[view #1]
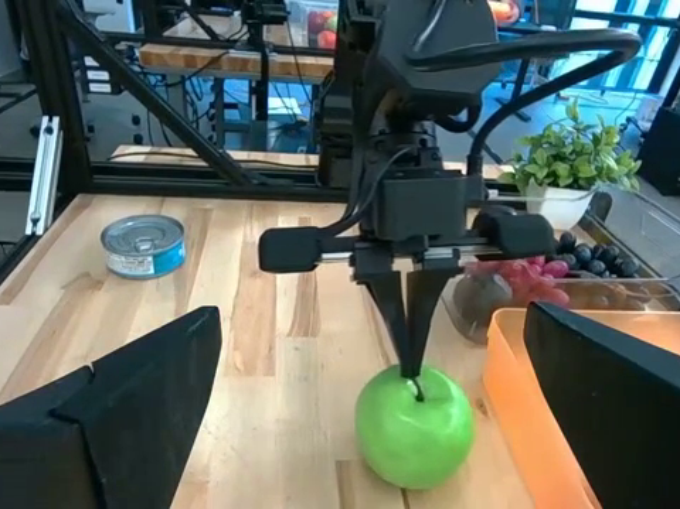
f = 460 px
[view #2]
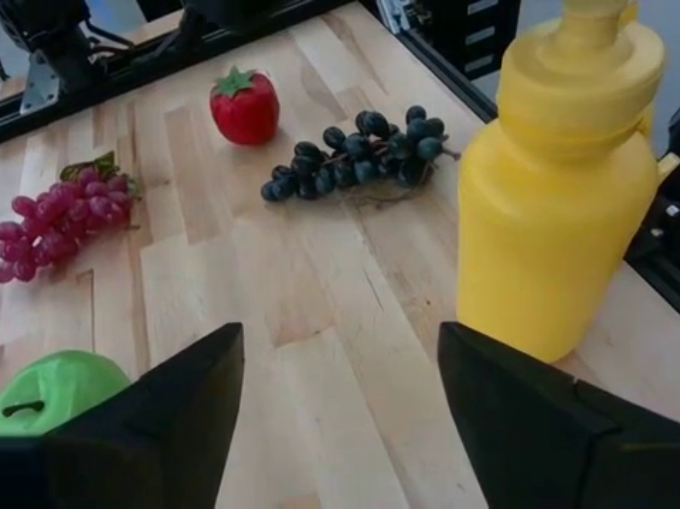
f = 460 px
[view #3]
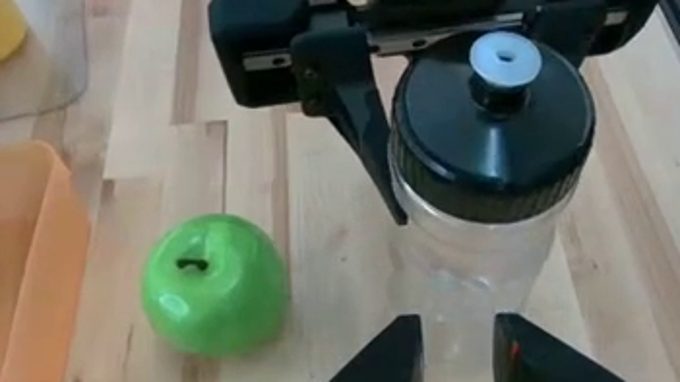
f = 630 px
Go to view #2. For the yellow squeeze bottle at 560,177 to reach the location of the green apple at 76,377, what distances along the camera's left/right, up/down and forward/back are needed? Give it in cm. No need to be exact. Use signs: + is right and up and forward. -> (-22, -10, 9)
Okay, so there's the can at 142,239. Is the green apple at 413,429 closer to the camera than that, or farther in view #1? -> closer
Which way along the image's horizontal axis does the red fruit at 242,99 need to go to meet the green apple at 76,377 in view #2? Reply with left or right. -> left
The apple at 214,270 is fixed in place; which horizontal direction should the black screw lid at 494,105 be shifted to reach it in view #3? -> left
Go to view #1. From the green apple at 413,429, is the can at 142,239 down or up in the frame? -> up
